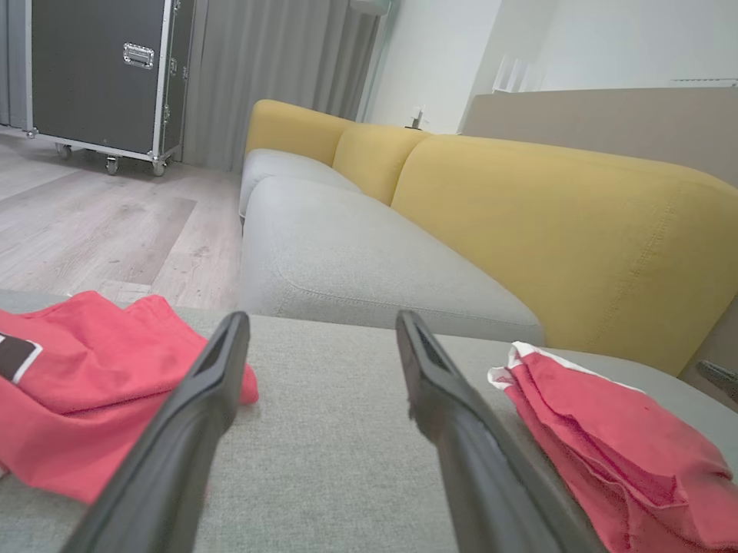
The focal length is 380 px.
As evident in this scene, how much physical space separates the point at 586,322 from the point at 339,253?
494 millimetres

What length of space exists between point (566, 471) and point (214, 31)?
3.715 meters

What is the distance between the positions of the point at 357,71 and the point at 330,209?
113.89 inches

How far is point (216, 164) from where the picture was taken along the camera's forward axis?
3321 mm

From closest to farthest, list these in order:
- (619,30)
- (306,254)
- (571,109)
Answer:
(306,254), (571,109), (619,30)

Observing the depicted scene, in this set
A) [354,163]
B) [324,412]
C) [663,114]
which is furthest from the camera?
[354,163]

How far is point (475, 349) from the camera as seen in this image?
0.455 meters

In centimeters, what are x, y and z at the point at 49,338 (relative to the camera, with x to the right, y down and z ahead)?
(-18.9, 3.6, 19.6)

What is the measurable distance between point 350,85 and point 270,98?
740 mm

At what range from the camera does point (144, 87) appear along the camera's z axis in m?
2.027

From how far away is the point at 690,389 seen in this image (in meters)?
0.572

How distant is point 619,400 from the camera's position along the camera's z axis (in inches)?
11.73

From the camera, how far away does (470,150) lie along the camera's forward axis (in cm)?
126.6

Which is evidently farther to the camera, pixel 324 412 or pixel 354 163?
pixel 354 163

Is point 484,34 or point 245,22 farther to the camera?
point 245,22

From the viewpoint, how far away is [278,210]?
0.965m

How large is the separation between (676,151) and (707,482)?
3.296 ft

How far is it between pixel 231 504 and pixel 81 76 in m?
2.616

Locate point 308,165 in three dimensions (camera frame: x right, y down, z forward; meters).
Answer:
(-0.347, -0.638, 2.158)

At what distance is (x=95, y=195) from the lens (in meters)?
1.719

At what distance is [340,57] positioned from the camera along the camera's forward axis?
3.342 metres

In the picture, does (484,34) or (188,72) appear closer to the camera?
(484,34)

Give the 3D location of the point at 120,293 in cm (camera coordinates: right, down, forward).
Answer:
(-71.5, 4.6, 99.7)
